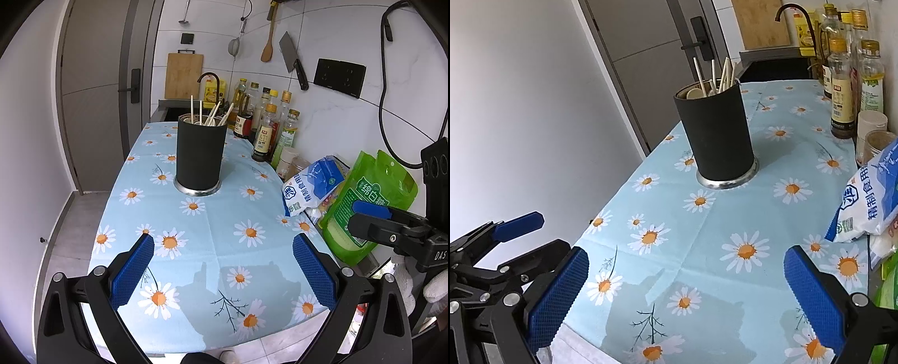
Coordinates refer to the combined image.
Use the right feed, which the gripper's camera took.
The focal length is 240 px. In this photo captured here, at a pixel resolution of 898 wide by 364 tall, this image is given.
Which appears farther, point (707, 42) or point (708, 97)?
point (707, 42)

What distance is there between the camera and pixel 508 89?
1.13 m

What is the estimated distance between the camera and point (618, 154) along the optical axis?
76.58 inches

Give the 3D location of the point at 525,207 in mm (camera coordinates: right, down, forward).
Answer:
(-931, 156, 1319)

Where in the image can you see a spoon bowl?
(694, 92)

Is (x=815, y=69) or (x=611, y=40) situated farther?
(x=611, y=40)

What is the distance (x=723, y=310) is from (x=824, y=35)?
2.177ft

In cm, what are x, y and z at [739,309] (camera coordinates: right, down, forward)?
(7.3, 14.4, 24.1)

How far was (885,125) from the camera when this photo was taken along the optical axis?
25.3 centimetres

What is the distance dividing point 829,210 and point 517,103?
1571 mm

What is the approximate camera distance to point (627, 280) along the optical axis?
0.33 m

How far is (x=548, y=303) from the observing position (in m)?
0.07

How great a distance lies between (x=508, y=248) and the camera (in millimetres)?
1191

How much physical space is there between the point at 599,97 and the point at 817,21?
157.4cm

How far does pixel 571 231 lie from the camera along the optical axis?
5.306 ft

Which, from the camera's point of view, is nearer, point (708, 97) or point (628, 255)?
point (708, 97)

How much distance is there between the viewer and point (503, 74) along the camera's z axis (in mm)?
1078

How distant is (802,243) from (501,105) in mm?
1541
